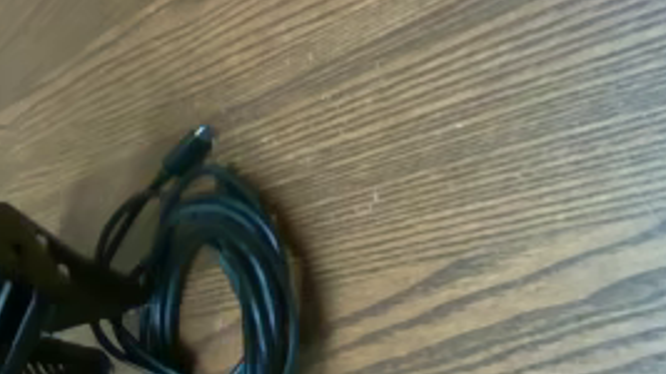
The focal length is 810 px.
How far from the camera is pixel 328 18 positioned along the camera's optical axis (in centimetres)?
33.7

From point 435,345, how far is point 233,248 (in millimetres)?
96

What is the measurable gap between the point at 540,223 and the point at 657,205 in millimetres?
36

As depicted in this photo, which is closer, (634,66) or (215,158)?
(634,66)

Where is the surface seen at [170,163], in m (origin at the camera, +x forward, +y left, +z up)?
(0.384, 0.078, 0.011)

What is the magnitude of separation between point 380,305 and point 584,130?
0.096 m

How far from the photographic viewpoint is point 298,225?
1.104 ft

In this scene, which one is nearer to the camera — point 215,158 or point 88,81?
point 215,158

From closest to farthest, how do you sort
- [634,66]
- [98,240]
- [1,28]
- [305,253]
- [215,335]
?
[634,66] → [305,253] → [215,335] → [98,240] → [1,28]

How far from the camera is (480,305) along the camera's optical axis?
0.915ft

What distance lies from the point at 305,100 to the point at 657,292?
6.23 inches

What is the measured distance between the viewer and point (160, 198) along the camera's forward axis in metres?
0.393

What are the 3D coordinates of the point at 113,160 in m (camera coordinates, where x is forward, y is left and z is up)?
(0.426, 0.117, 0.014)

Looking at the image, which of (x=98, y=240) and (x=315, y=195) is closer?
(x=315, y=195)

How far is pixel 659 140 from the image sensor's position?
0.814ft

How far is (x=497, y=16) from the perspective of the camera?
0.288m

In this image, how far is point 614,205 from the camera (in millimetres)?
254

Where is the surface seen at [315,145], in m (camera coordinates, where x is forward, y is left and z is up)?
(0.335, 0.008, 0.016)

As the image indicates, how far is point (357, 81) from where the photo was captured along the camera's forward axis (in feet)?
1.062

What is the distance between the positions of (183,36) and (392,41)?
12.7 centimetres

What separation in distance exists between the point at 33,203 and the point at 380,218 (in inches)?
10.30

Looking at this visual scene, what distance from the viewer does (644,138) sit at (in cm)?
25.1

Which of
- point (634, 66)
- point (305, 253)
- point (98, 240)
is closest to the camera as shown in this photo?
point (634, 66)
